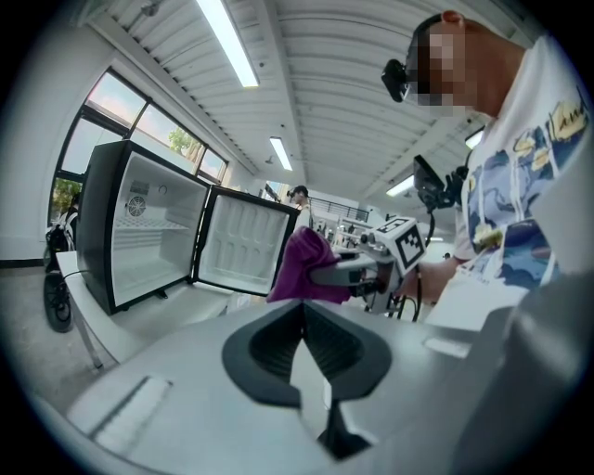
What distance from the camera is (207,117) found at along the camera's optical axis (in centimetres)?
187.6

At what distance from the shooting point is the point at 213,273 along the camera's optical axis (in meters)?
0.561

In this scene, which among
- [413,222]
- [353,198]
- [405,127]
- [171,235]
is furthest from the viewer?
[353,198]

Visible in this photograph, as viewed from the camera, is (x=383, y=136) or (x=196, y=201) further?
(x=383, y=136)

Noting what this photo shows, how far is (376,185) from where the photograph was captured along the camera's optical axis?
3017 mm

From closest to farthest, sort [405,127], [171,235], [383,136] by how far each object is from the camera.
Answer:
[171,235] → [405,127] → [383,136]

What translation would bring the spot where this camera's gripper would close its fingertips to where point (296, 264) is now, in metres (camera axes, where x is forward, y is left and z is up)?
(0.083, 0.011, 0.007)

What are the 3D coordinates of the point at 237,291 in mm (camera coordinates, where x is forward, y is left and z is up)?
(578, 283, -273)

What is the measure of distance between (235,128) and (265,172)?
1.711 m

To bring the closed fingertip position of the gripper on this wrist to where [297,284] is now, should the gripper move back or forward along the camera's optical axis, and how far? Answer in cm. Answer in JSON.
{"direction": "forward", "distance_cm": 8.7}

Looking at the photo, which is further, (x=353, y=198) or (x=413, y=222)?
(x=353, y=198)

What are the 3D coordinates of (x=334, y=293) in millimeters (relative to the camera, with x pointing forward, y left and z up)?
(207, -57, -98)

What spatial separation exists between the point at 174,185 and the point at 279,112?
203.1 centimetres

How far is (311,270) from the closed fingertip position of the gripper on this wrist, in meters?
0.088

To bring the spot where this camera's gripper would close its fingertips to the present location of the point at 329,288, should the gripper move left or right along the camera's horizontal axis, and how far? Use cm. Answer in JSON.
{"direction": "right", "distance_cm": 4.1}

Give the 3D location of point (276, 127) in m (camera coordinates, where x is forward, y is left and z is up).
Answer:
(2.082, 0.400, 1.838)

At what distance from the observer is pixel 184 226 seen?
19.52 inches

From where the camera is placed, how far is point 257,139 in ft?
8.372

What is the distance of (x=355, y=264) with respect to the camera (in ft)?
0.637

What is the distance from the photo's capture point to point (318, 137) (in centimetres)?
212.8

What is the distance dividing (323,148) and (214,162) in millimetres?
2608

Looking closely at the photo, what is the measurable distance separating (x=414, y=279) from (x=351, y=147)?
2.584 m

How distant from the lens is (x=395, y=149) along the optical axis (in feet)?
5.872

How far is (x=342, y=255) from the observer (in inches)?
9.36

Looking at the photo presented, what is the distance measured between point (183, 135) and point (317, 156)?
2768 millimetres

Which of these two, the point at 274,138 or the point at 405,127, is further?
the point at 274,138

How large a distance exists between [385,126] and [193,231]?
236.4 cm
